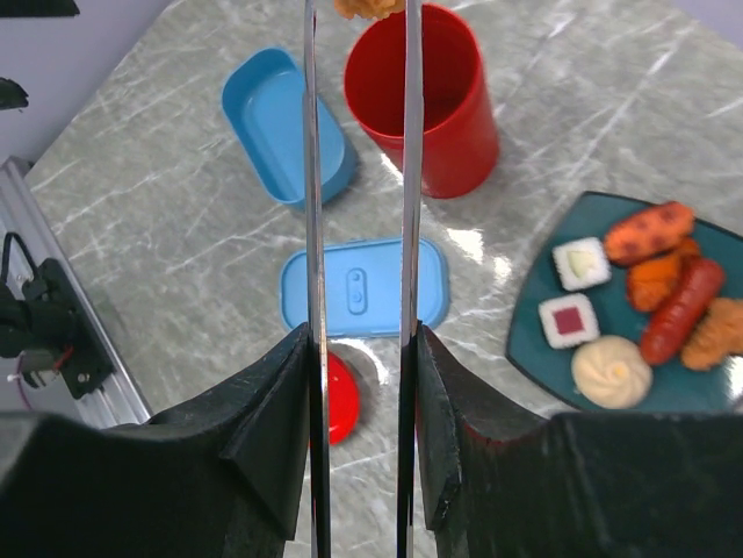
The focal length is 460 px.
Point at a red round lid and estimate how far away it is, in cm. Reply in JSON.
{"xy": [344, 401], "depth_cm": 45.4}
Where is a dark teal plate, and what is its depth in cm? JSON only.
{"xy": [679, 388], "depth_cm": 36.8}
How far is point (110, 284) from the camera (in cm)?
60.5
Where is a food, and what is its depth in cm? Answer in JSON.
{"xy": [612, 374], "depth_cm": 35.9}
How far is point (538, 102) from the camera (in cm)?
45.2
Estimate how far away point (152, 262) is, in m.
0.586
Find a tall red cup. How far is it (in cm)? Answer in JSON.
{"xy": [460, 136], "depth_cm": 35.4}
